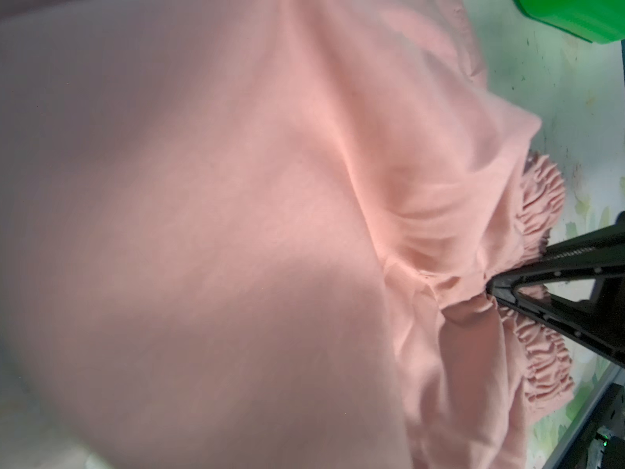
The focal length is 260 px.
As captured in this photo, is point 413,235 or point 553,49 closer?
point 413,235

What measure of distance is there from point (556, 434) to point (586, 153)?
0.309 m

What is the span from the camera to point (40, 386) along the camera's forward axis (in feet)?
0.290

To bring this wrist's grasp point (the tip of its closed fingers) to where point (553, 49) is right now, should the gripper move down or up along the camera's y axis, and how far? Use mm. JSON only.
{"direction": "up", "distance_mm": 231}

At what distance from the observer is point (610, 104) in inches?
13.64

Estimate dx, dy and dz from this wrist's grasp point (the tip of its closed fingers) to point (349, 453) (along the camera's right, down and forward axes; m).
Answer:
(0.016, 0.036, 0.023)

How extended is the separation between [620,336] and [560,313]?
0.024 metres

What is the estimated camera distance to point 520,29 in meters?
0.247

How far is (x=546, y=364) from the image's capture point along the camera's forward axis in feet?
0.489

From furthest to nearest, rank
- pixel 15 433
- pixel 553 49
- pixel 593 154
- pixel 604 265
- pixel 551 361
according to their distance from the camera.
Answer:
1. pixel 593 154
2. pixel 553 49
3. pixel 551 361
4. pixel 604 265
5. pixel 15 433

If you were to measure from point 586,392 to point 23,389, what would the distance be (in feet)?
1.700

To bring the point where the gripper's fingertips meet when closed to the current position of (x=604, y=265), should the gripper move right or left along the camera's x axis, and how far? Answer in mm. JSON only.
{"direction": "right", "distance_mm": 142}

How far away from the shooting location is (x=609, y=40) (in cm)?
31.3

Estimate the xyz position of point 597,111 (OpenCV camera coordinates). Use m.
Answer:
(0.352, -0.141, 0.329)

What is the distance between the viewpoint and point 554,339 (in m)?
0.148

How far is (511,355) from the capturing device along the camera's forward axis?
0.147 metres

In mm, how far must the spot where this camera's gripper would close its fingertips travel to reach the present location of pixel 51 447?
97

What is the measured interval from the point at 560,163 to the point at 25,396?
1.432 ft

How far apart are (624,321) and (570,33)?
31.7 centimetres

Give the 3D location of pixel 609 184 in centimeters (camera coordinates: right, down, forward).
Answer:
(39.9, -6.3, 35.0)

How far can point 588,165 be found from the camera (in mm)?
319

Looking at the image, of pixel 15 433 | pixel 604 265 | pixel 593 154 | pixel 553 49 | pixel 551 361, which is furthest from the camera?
pixel 593 154

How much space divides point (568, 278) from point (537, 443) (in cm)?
24.6

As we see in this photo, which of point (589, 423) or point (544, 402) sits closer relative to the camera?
point (544, 402)

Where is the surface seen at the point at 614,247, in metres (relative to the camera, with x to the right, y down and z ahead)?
(0.155, 0.006, 0.132)

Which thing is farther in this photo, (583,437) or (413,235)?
(583,437)

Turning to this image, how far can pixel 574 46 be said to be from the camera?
0.297m
